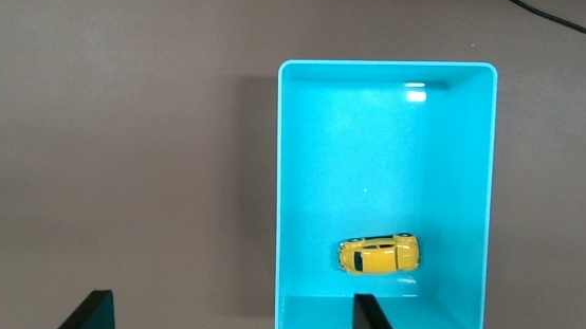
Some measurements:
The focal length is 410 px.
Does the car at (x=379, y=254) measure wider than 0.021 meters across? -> Yes.
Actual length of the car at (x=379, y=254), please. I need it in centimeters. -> Around 10.5 centimeters.
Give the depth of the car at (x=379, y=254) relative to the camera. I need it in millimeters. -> Around 534 millimeters.
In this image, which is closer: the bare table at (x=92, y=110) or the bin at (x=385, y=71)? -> The bin.
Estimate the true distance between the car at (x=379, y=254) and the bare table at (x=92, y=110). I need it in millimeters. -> Around 428 millimeters.
